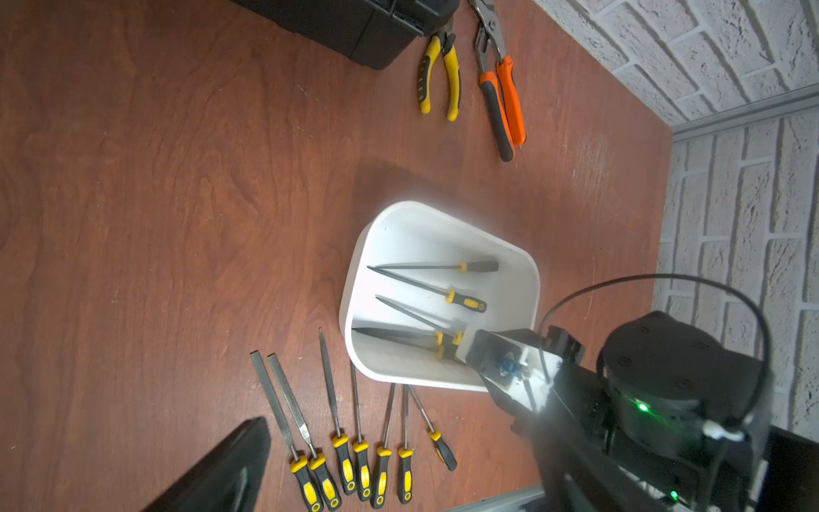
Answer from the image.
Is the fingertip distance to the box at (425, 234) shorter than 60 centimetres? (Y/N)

Y

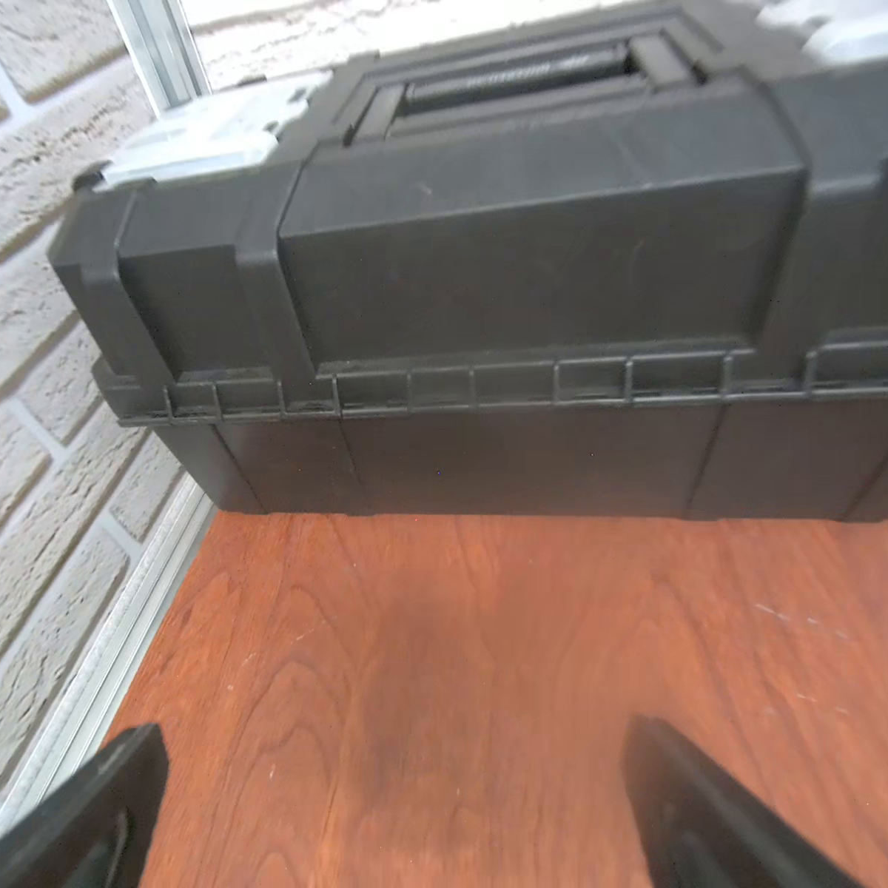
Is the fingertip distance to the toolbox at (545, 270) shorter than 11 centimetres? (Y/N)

N

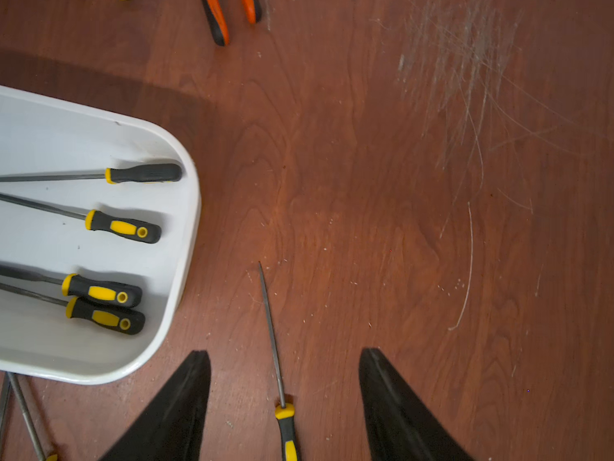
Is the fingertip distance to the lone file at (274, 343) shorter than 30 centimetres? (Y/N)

Y

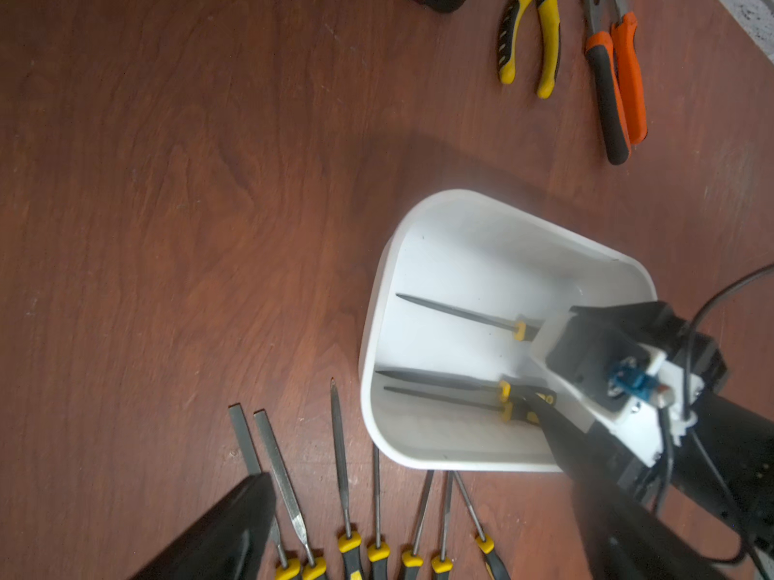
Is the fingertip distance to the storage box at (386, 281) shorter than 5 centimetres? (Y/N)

N

